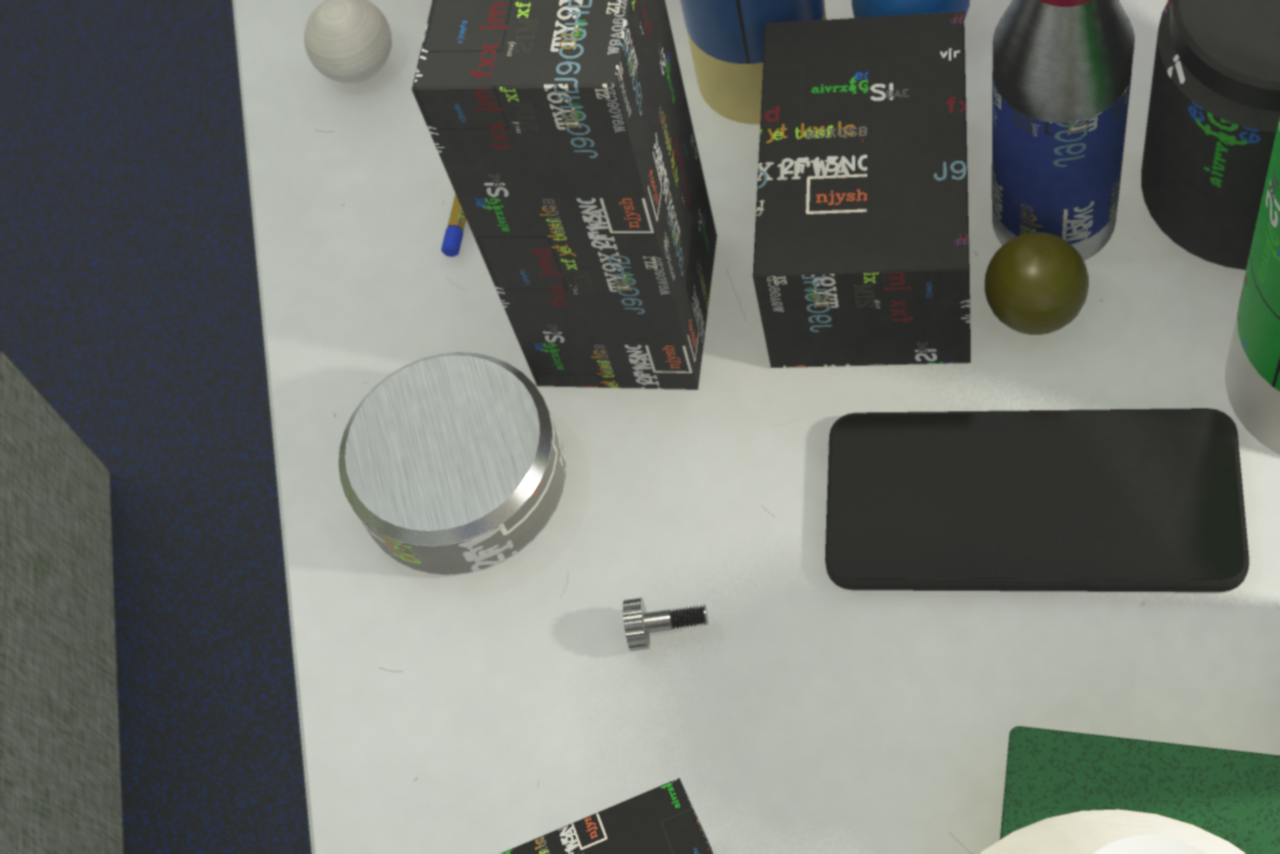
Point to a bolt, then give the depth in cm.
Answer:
(656, 621), 66.3 cm

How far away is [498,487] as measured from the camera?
2.222 ft

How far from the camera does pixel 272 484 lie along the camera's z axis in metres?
1.529

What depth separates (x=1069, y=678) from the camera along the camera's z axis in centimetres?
64.0

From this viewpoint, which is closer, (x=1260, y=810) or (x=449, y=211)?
(x=1260, y=810)

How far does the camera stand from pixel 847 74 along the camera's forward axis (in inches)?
27.76

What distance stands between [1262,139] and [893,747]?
0.251m

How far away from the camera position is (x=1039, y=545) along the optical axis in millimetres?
658

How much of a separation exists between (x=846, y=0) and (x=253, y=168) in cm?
28.0

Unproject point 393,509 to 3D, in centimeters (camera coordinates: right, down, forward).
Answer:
(-9.3, 3.1, 68.0)

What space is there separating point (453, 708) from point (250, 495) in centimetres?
89.3

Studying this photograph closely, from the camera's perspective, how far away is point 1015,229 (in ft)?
2.344

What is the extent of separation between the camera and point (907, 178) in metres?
0.676

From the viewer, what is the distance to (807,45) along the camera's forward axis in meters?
0.716

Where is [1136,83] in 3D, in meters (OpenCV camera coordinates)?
(0.211, -0.146, 0.763)

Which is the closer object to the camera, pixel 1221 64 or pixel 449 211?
pixel 1221 64

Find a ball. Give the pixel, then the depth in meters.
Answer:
[1036, 283], 0.680 meters

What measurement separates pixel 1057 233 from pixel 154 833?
37.60 inches

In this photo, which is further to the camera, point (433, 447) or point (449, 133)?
point (433, 447)
